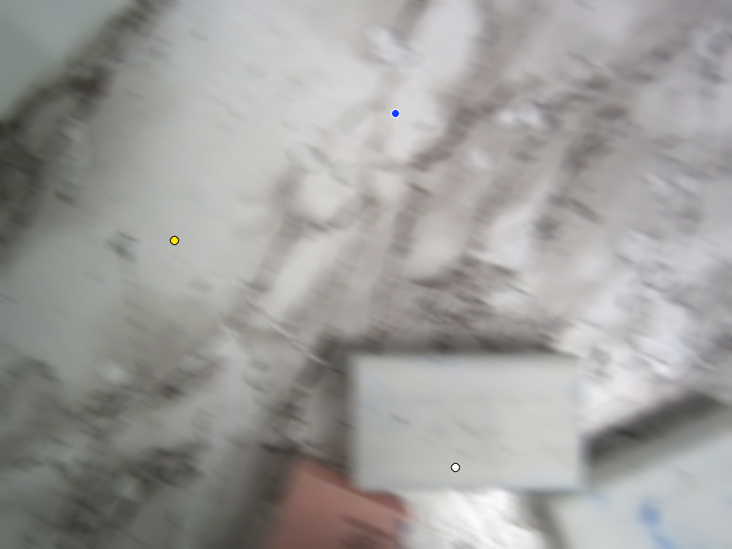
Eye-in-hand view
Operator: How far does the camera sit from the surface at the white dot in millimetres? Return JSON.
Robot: {"answer_mm": 81}
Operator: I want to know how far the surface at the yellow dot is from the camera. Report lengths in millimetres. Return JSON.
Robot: {"answer_mm": 82}
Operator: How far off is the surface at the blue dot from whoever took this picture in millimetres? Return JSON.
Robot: {"answer_mm": 89}
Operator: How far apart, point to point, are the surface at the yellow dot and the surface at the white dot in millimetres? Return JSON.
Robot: {"answer_mm": 65}
